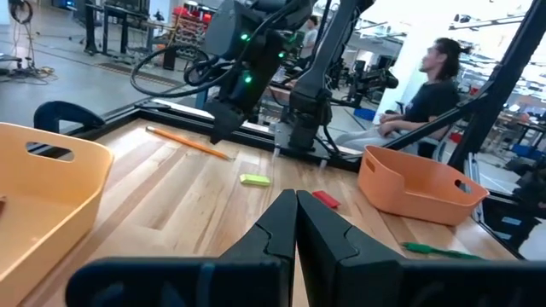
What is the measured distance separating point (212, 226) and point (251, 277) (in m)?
0.311

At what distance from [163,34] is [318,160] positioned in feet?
16.838

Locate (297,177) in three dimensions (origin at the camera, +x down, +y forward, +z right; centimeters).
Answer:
(4.1, 52.2, 4.2)

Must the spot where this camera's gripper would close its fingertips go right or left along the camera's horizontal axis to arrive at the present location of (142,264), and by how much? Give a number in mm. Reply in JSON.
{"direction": "left", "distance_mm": 27}

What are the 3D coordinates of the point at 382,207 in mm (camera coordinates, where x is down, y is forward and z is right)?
(89, 474, 185)

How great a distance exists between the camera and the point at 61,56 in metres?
4.228

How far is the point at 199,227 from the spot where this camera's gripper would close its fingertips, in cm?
24.3

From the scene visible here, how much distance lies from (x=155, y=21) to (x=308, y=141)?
5.002 metres

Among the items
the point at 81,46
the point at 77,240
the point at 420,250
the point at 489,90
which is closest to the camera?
the point at 77,240

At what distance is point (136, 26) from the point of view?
466.0 centimetres

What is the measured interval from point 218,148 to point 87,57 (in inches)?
198.16

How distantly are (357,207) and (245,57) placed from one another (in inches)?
11.87

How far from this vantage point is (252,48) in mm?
386

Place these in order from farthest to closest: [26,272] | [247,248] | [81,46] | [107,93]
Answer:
[81,46]
[107,93]
[26,272]
[247,248]

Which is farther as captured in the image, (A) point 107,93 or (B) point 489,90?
(A) point 107,93

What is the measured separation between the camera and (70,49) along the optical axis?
4462 mm

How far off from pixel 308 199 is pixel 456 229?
0.514 m

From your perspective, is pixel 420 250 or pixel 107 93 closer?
pixel 420 250

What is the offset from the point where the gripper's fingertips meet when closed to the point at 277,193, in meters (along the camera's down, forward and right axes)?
(0.041, 0.337, -0.006)

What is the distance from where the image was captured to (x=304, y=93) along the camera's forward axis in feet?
1.865

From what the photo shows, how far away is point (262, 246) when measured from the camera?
0.063 m

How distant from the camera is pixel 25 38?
3.250 metres

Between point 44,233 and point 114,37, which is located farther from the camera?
point 114,37

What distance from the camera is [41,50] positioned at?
4219 millimetres

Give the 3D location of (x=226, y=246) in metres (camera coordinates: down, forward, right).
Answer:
(0.101, 0.305, -0.053)

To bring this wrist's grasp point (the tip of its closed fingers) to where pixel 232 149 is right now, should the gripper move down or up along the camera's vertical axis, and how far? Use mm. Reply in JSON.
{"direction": "up", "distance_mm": 32}

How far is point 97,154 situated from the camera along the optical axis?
274mm
